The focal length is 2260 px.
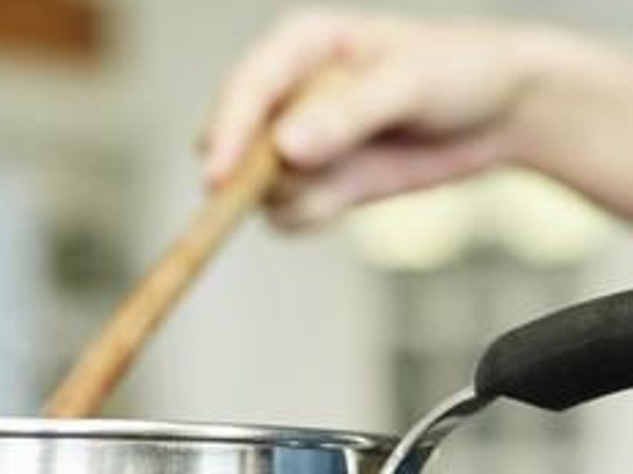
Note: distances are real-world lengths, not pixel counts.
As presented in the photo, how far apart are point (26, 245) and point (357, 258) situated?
1181 millimetres

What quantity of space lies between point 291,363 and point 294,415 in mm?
112

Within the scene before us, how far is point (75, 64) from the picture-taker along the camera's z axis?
4.01 metres

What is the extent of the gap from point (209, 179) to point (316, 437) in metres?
0.35

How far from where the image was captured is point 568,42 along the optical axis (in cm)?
95

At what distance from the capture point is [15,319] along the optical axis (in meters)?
3.43

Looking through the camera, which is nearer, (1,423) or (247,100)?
(1,423)

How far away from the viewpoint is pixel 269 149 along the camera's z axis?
937 millimetres

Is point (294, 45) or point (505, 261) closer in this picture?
point (294, 45)

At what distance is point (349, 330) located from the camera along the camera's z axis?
15.1 feet

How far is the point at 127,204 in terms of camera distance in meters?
4.43

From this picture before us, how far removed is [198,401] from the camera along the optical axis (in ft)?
15.0

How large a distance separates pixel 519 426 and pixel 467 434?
11cm

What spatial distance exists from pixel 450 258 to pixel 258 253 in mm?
396

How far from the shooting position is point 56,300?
4158 millimetres

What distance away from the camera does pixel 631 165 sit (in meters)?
0.94

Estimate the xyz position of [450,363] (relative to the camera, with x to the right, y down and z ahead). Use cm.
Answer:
(27, 26, 462)

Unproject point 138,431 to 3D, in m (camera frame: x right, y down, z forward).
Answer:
(-0.04, 0.05, 0.57)

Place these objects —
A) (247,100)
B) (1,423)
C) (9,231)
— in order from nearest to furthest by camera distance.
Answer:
(1,423) < (247,100) < (9,231)

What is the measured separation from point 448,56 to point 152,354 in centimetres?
348

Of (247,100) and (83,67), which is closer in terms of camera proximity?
(247,100)

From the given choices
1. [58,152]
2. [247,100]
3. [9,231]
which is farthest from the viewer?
[58,152]

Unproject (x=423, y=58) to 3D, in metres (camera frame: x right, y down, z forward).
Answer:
(0.04, -0.07, 0.92)
